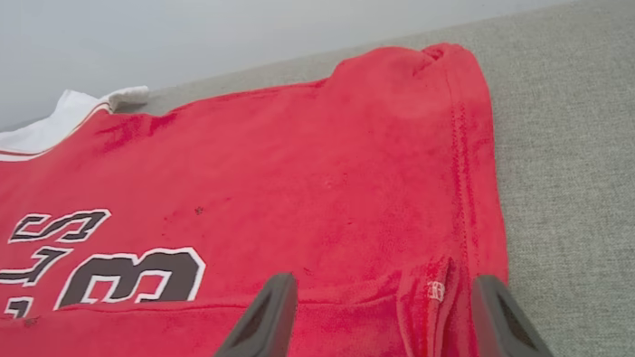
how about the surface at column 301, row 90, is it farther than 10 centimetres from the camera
Yes.
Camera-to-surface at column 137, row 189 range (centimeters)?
28.9 centimetres.
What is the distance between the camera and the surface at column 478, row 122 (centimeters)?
20.4 centimetres.
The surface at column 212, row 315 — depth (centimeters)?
20.1 centimetres.
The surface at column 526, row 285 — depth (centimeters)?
16.5 centimetres.
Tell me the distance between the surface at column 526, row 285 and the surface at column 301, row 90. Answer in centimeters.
19.1 centimetres.
